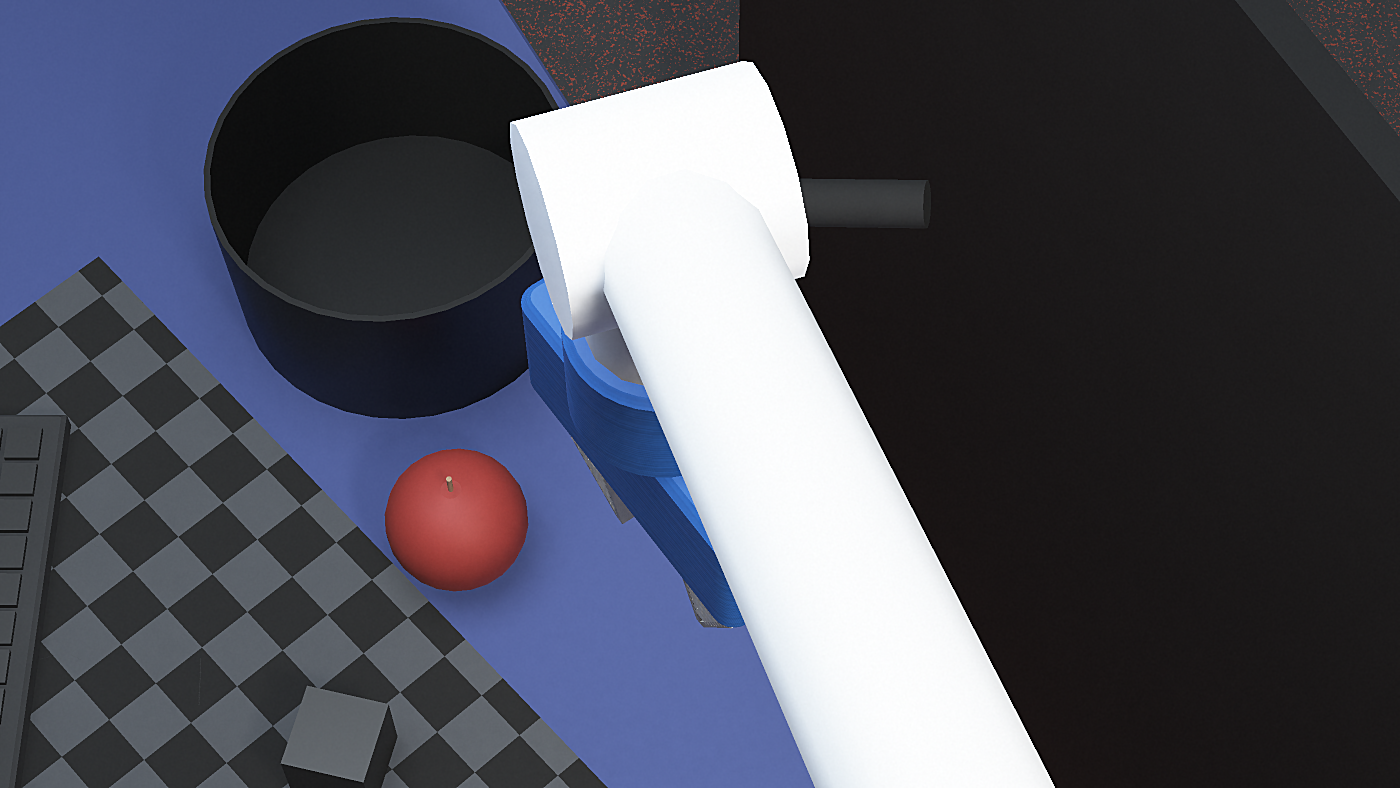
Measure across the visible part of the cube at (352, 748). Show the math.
Physical size ≈ 4.5 cm
Edge pixels: (290, 734), (390, 757)
Size in the image = √((390 - 290)² + (757 - 734)²) = 103 px
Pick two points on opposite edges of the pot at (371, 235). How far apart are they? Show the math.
Physical size ≈ 19.1 cm
Edge pixels: (355, 413), (392, 17)
Size in the image = √((392 - 355)² + (413 - 17)²) = 398 px
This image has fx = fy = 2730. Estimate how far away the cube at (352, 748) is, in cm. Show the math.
Depth = focal length · physical size / size in the image = 2730 · 4.5 / 103 = 119.3 cm
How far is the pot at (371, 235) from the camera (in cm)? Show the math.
Depth = focal length · physical size / size in the image = 2730 · 19.1 / 398 = 131.0 cm
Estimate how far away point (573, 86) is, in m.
2.493
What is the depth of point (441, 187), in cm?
136.6
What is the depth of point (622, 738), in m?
1.225
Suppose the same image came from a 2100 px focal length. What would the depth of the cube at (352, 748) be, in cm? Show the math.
Depth = focal length · physical size / size in the image = 2100 · 4.5 / 103 = 91.7 cm
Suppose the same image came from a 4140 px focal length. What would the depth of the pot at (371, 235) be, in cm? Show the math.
Depth = focal length · physical size / size in the image = 4140 · 19.1 / 398 = 198.7 cm
